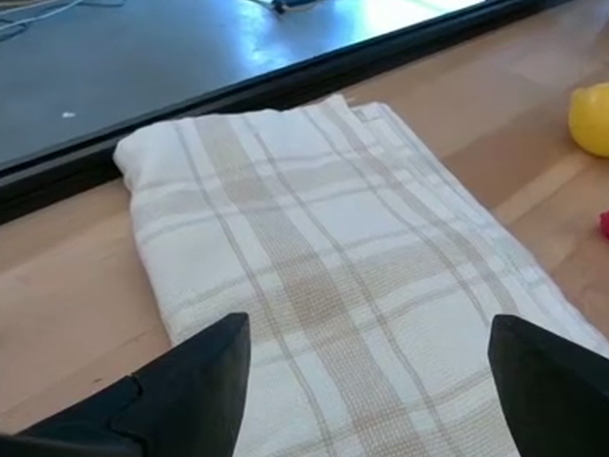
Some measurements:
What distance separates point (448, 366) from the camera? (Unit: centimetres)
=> 19.9
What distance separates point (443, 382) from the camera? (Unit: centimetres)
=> 19.4
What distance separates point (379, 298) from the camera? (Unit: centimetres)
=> 21.9
